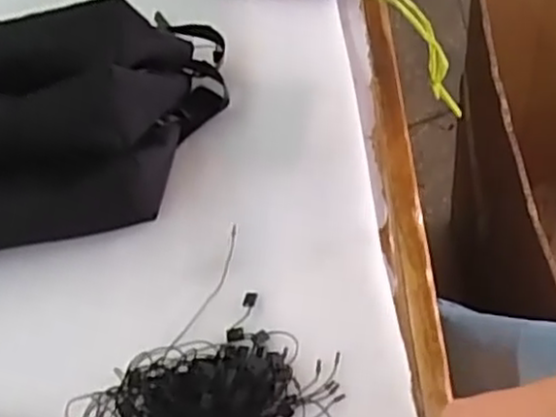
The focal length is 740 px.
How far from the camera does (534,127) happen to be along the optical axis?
108.4cm

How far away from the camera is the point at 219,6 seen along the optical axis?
559 mm

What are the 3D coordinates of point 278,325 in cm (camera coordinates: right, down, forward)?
(0.1, 6.9, 43.7)

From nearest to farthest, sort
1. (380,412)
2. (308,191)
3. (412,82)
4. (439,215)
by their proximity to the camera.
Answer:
1. (380,412)
2. (308,191)
3. (439,215)
4. (412,82)

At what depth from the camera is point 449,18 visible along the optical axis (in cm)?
156.1

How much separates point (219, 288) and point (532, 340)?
0.703 feet

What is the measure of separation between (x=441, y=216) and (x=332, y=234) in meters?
0.87

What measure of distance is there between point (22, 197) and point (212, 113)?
0.13 meters

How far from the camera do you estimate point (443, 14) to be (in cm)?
156.6

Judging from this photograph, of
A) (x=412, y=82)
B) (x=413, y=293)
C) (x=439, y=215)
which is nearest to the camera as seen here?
(x=413, y=293)

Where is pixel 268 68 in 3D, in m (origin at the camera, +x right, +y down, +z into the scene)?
(-0.006, -0.100, 0.529)

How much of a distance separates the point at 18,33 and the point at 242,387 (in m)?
0.28

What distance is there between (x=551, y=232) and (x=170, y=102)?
0.89 metres

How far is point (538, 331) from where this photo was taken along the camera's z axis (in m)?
0.50

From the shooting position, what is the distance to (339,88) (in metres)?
0.53

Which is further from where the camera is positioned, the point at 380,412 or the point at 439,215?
the point at 439,215

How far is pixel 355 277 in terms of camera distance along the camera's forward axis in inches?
17.61

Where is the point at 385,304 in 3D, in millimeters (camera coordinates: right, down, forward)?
(65, 57, 435)

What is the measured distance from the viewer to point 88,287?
479 mm

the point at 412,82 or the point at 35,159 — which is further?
the point at 412,82

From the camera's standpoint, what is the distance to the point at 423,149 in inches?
55.24

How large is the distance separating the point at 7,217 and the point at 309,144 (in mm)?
195

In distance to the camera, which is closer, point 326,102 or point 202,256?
point 202,256
